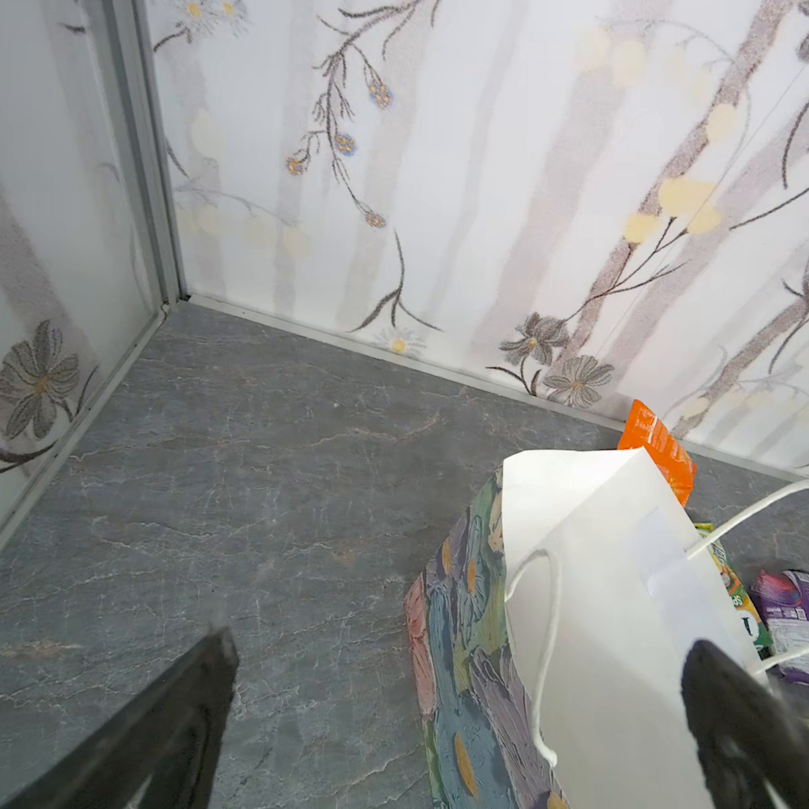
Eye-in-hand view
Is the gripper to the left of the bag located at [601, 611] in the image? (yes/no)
Yes
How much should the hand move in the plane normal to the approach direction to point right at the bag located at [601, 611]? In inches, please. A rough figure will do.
Right: 4 inches, down: 7 inches
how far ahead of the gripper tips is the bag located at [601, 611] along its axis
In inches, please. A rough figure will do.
6 inches
